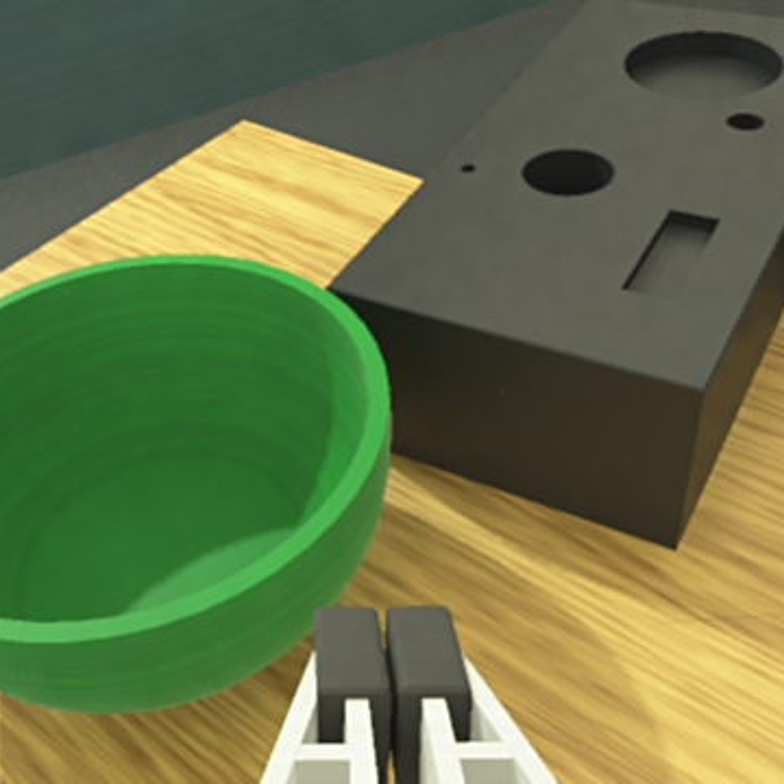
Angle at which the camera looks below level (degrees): 42 degrees
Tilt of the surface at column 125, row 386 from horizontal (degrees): 63 degrees
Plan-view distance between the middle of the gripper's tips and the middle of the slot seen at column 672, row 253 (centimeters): 15.5 centimetres
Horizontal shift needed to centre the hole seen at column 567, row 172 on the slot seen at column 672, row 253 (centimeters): 4.4 centimetres
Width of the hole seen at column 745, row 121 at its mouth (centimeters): 1.0 centimetres
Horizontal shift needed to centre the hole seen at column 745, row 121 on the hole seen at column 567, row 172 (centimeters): 5.4 centimetres
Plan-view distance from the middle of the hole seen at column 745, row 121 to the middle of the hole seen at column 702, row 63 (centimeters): 3.7 centimetres
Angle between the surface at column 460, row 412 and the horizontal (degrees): 90 degrees
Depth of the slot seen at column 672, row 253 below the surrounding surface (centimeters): 0.4 centimetres
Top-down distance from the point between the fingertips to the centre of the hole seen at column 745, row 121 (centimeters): 22.2 centimetres
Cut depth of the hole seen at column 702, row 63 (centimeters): 0.8 centimetres
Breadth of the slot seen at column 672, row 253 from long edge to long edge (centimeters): 1.3 centimetres
